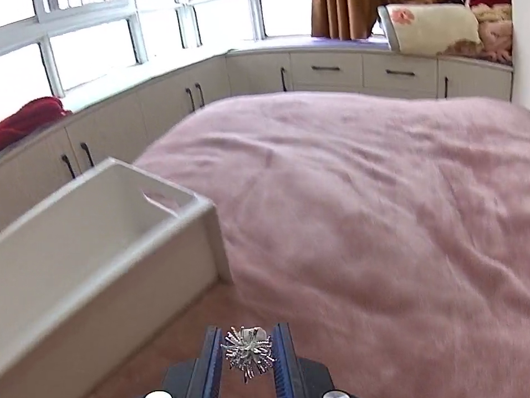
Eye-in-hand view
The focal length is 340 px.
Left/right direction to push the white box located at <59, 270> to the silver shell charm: right.
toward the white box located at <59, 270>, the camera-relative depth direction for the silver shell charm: farther
